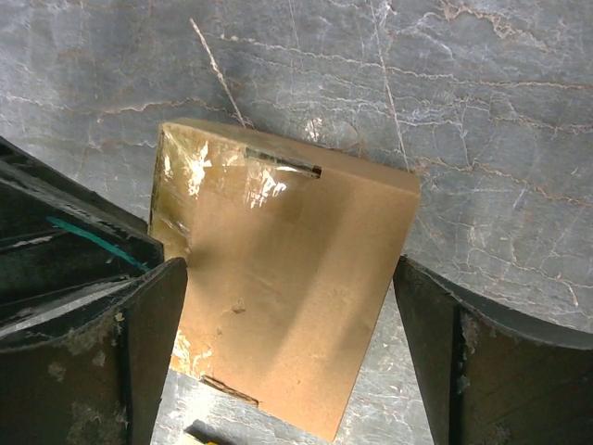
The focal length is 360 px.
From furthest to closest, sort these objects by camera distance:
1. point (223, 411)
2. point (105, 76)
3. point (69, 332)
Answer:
point (223, 411) > point (105, 76) > point (69, 332)

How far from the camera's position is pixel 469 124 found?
165mm

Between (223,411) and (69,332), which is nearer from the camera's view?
(69,332)

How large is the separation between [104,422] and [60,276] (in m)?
0.06

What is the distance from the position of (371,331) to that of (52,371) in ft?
0.34

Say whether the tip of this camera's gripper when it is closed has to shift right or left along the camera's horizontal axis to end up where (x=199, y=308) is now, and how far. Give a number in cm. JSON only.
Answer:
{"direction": "left", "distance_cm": 3.8}

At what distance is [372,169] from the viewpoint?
151 millimetres

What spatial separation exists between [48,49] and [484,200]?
0.884 ft

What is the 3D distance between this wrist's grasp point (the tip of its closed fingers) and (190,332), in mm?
54

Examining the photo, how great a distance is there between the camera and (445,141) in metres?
0.17

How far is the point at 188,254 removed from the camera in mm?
151

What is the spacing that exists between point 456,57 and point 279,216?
109 millimetres

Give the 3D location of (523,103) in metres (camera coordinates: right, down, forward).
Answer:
(0.100, -0.052, 0.157)

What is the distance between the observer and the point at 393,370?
0.20 metres

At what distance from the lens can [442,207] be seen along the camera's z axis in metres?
0.18

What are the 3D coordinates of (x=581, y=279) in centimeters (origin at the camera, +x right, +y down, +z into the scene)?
(13.2, 2.6, 16.5)

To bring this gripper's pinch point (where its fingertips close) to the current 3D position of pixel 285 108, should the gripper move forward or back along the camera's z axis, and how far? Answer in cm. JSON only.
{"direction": "forward", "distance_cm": 4.0}

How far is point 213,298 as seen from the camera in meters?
0.15

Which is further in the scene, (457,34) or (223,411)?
(223,411)

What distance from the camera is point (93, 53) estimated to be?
21.7cm

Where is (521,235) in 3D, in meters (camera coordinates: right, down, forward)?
(0.106, 0.006, 0.168)

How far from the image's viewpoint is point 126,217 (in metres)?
0.17

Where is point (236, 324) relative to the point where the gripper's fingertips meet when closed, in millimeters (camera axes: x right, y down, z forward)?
(-22, 24, 1)

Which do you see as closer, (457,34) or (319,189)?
(319,189)

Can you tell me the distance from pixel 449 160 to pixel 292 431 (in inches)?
7.46

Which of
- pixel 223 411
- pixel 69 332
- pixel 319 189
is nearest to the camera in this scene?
pixel 69 332

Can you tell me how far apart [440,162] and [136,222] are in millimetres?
147
